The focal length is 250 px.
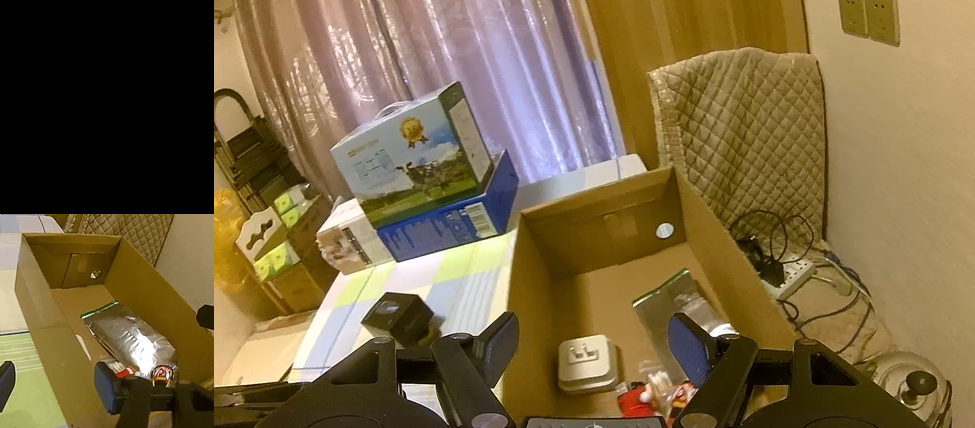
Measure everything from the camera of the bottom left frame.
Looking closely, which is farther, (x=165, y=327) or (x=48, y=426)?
(x=165, y=327)

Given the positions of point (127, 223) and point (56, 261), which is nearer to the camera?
point (56, 261)

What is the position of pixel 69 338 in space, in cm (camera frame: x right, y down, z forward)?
(-3.9, 1.8, 25.6)

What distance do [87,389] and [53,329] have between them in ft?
0.30

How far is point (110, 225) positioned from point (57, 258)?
0.41m

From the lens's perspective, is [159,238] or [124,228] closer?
[124,228]

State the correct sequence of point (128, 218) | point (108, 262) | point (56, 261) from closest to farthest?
point (56, 261) → point (108, 262) → point (128, 218)

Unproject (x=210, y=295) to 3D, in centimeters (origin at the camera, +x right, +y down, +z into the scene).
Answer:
(36.4, -8.3, 80.8)

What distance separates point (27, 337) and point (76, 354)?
0.17m

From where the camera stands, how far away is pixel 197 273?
84.2 cm

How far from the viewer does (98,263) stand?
0.49 m

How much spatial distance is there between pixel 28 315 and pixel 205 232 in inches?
27.34

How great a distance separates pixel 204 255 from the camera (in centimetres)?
80.6

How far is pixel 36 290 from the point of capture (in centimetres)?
32.7

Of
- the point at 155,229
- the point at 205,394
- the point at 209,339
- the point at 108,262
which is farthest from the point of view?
the point at 155,229

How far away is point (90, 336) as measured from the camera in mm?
433

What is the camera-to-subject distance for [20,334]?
0.38m

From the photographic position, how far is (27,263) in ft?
1.13

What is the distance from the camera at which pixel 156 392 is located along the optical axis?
97 mm

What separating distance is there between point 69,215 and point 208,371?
62.5cm

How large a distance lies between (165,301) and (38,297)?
210 mm

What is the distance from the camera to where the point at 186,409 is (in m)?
0.08

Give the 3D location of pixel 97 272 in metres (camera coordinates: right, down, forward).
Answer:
(-0.019, -0.103, 0.514)
